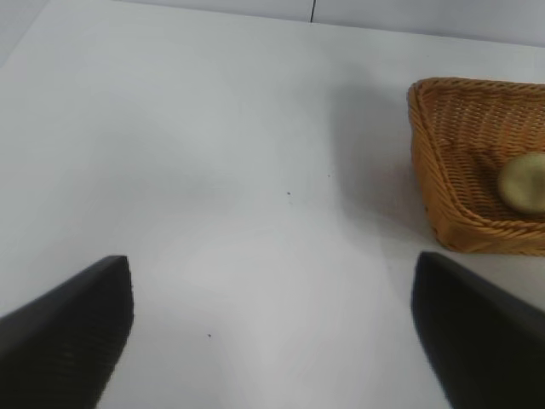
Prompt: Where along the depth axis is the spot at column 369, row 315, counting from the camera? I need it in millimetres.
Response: 385 millimetres

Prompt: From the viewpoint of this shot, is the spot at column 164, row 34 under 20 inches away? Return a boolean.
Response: false

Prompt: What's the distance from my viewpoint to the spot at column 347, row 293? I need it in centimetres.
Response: 39.7 centimetres

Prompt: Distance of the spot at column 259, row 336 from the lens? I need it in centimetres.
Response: 36.4 centimetres

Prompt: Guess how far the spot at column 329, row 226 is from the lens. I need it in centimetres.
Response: 44.4 centimetres

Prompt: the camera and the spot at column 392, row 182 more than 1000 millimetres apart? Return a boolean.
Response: false

